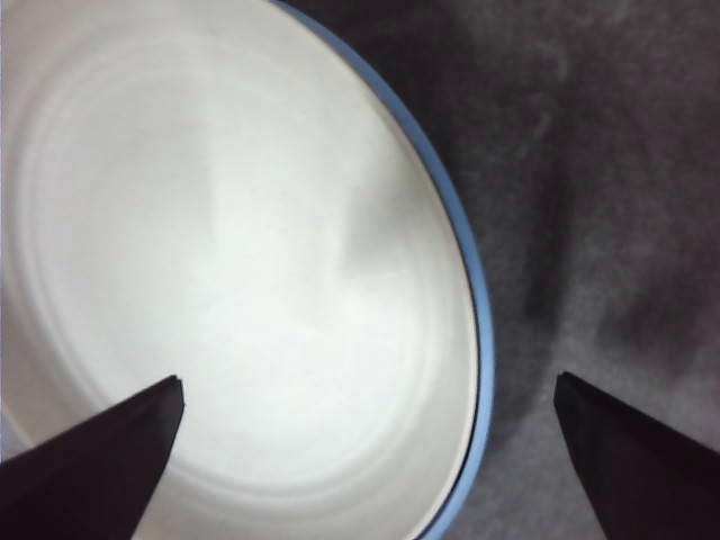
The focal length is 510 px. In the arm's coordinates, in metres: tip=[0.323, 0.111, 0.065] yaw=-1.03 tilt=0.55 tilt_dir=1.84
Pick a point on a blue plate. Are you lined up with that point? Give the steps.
Blue plate: at (485, 349)
Where the gripper would land: (427, 346)
Gap right in the image ≈ 0.023 m
Gap up in the image ≈ 0.011 m
Image right, in the arm's axes = (cos(yaw), sin(yaw)) = (cos(-1.03), sin(-1.03)) = (0.515, -0.857)
Image up, in the arm's axes = (-sin(yaw), cos(yaw)) = (0.857, 0.515)
Move = gap right × image right + gap up × image up = 0.023 × (0.515, -0.857) + 0.011 × (0.857, 0.515) = (0.021, -0.014) m
Goal = tip + move = (0.323, 0.111) + (0.021, -0.014) = (0.344, 0.097) m
Distance to move = √(0.021² + (-0.014)²) = 0.025 m
Lined up (within 0.02 m)? 0.025 ≥ 0.02, so no
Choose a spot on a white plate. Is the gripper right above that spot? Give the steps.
White plate: at (226, 259)
Where the gripper would land: (427, 346)
Gap right in the image ≈ -0.079 m
Gap up in the image ≈ 0.017 m
Image right, in the arm's axes = (cos(yaw), sin(yaw)) = (cos(-1.03), sin(-1.03)) = (0.515, -0.857)
Image up, in the arm's axes = (-sin(yaw), cos(yaw)) = (0.857, 0.515)
Move = gap right × image right + gap up × image up = -0.079 × (0.515, -0.857) + 0.017 × (0.857, 0.515) = (-0.026, 0.076) m
Goal = tip + move = (0.323, 0.111) + (-0.026, 0.076) = (0.297, 0.187) m
Distance to move = √((-0.026)² + 0.076²) = 0.080 m
Lined up (within 0.02 m)? 0.080 ≥ 0.02, so no
